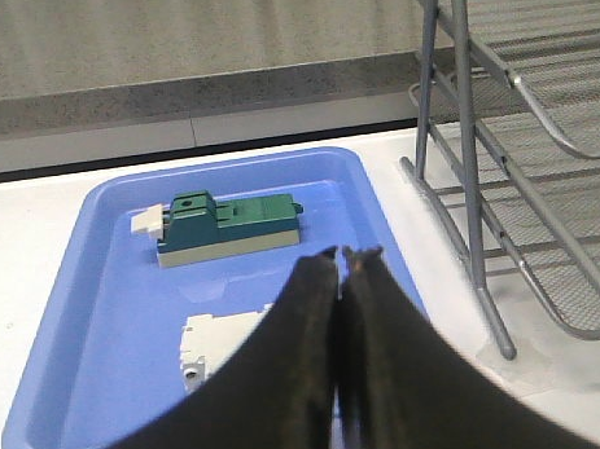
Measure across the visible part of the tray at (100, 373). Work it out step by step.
True size: about 29.1 cm
Edges: (31, 351), (375, 197)
Apparent size = sqrt((375 - 31)^2 + (351 - 197)^2) = 377 px
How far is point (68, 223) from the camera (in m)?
0.622
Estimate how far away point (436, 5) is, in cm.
49.8
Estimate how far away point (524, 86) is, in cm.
36.1
